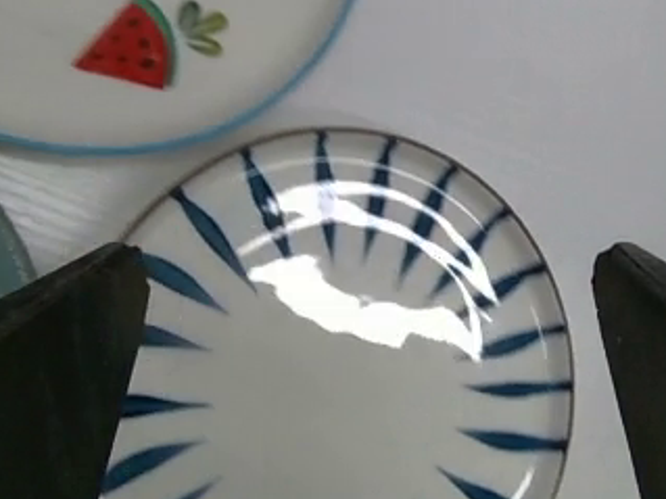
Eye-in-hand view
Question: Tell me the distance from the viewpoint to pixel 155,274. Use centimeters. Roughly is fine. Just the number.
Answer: 29

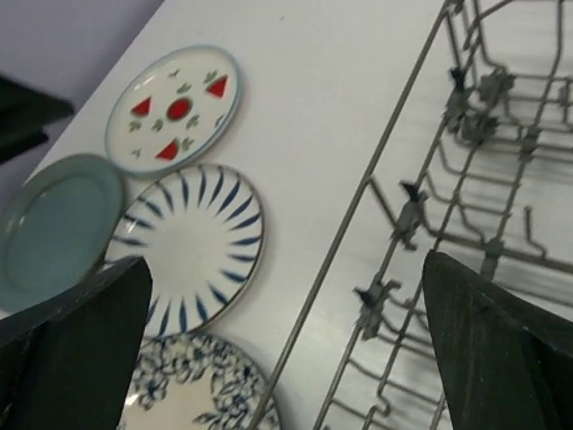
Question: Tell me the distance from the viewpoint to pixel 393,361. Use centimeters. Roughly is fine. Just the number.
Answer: 41

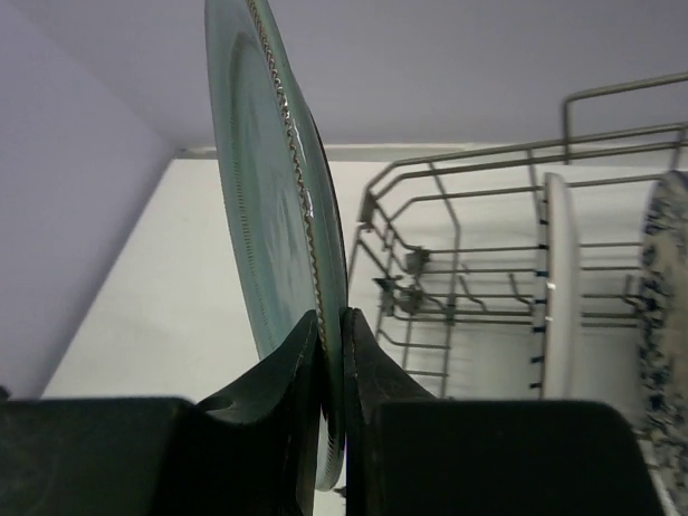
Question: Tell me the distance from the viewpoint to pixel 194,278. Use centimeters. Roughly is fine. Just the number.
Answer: 70

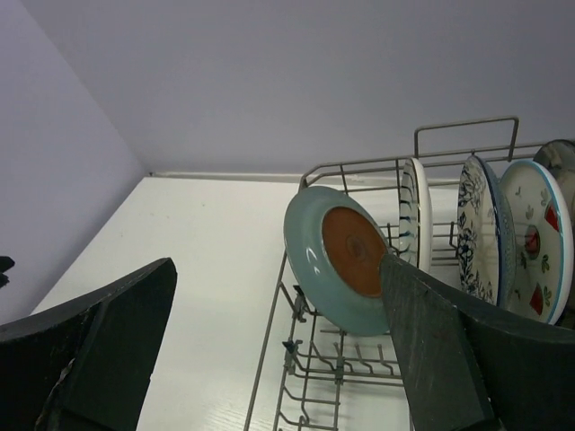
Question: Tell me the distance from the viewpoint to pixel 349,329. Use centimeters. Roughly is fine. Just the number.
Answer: 40

